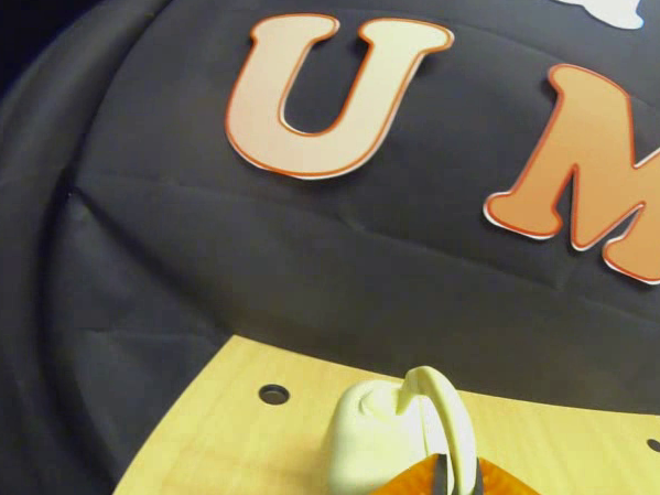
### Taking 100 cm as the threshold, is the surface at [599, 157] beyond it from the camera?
nope

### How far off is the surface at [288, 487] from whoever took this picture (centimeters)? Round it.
around 40 cm

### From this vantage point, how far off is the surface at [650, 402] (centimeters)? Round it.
around 53 cm

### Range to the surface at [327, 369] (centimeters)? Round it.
around 66 cm

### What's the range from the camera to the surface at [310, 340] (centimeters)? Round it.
around 67 cm

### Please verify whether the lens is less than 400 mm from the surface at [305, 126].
nope

